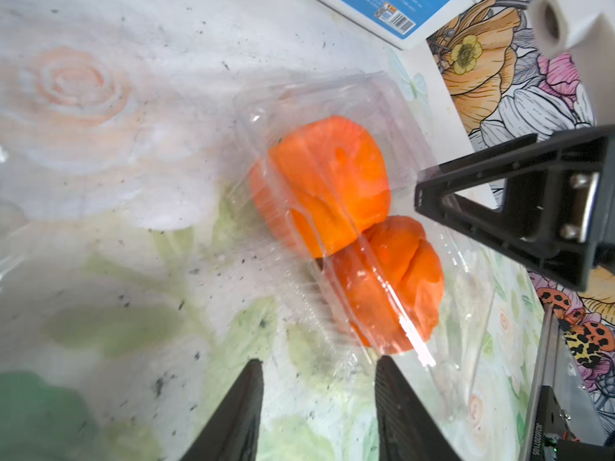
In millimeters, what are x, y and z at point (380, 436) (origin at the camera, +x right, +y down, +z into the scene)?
(24, 62, 93)

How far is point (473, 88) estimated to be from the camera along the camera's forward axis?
0.53 m

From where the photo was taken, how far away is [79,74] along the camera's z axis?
0.13 metres

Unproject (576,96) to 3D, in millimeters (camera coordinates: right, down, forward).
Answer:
(446, -207, 430)

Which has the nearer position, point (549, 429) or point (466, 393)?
point (466, 393)

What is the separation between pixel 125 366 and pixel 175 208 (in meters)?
0.07

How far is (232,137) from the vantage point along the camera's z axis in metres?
0.17

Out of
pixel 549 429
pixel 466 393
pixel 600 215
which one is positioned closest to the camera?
pixel 600 215

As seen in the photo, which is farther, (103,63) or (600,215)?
(103,63)

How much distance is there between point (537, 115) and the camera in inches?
18.54

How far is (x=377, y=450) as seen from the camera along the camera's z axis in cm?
18.0

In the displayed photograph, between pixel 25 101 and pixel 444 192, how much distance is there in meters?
0.19

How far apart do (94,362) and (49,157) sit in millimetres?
78

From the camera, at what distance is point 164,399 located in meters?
0.12

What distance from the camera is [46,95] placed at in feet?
0.40

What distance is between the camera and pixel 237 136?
0.577 ft

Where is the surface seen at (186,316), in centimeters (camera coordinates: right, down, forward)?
(-5.4, 3.6, 13.3)

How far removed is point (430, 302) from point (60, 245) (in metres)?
0.17

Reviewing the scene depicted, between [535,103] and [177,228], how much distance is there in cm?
61.0

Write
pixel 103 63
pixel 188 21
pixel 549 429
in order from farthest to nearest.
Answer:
pixel 549 429
pixel 188 21
pixel 103 63

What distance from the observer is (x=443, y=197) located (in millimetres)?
146

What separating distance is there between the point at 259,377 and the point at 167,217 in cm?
8.5

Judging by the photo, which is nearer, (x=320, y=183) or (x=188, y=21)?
(x=320, y=183)
